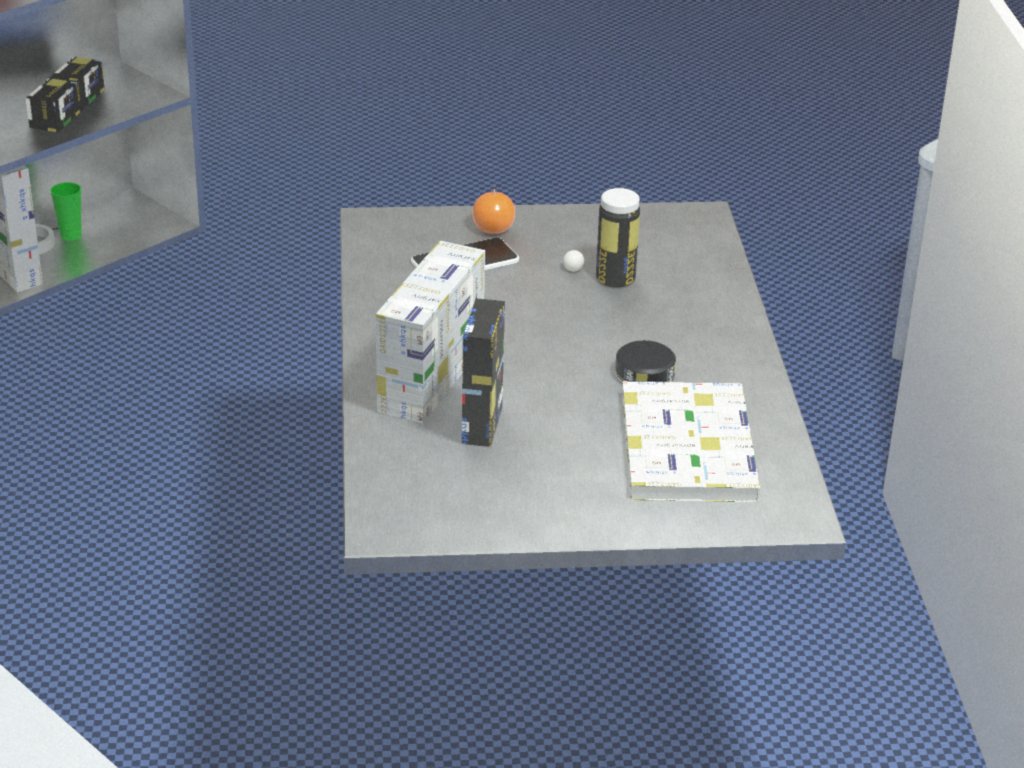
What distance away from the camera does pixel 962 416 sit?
3157 mm

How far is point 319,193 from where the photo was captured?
456.6 centimetres

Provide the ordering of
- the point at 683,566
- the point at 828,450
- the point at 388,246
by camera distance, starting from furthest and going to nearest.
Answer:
the point at 828,450
the point at 683,566
the point at 388,246

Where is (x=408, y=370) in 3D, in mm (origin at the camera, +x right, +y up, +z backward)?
(-139, 18, -2684)

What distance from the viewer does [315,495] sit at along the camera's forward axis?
11.851ft

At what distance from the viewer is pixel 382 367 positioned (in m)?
2.698

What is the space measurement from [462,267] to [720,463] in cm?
45.5

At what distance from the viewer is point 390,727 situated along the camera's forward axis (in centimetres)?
311.7

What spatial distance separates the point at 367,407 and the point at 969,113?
1065 millimetres

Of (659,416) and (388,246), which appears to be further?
(388,246)

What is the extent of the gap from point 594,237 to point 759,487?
0.714 metres

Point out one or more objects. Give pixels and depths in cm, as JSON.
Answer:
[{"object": "ball", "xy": [573, 260], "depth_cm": 305.3}]

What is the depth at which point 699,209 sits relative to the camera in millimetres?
3250

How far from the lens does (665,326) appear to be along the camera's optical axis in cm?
294.7

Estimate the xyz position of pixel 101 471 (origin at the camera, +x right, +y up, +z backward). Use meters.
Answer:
(-0.753, -0.160, -3.658)

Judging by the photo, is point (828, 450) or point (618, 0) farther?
point (618, 0)

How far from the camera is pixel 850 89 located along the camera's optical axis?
509.3 cm

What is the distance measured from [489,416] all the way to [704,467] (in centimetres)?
29.2
